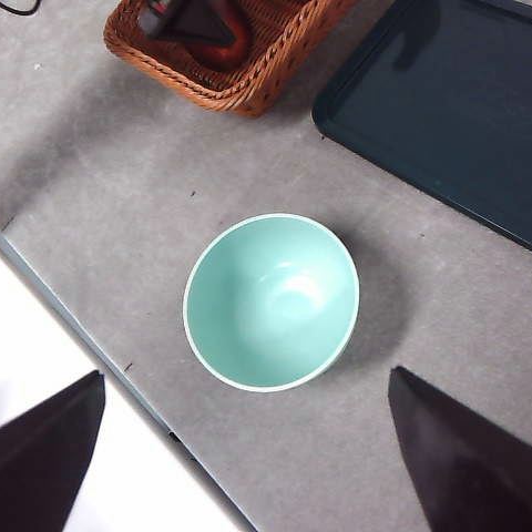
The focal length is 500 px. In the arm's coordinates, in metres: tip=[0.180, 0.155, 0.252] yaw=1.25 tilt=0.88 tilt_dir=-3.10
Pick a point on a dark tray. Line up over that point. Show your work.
Dark tray: pixel (482, 122)
Going straight down, the gripper lands at: (388, 454)
Gap right in the picture ≈ 0.093 m
Gap up in the picture ≈ 0.222 m
Picture right, in the arm's axes = (cos(yaw), sin(yaw)) = (cos(1.25), sin(1.25)) = (0.315, 0.949)
Picture up, in the arm's axes = (-sin(yaw), cos(yaw)) = (-0.949, 0.315)
Move = gap right × picture right + gap up × picture up = 0.093 × (0.315, 0.949) + 0.222 × (-0.949, 0.315) = (-0.181, 0.158) m
Target = tip + move = (0.180, 0.155) + (-0.181, 0.158) = (-0.001, 0.313) m
Distance to move = √((-0.181)² + 0.158²) = 0.240 m
Lined up before moving (within 0.02 m)? 0.240 ≥ 0.02, so no
